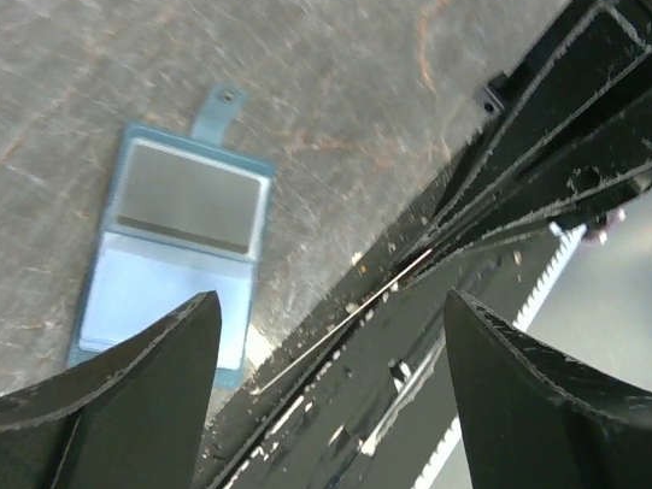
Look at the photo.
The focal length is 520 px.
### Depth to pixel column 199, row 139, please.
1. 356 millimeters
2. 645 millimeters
1.

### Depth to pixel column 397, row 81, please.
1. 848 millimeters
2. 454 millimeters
2.

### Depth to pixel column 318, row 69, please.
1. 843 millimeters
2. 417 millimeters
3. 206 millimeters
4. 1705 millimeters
2.

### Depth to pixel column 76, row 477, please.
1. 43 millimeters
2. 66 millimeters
2.

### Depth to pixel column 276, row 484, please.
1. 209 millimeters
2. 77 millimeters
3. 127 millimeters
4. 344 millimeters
4.

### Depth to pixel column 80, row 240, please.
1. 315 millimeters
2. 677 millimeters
1.

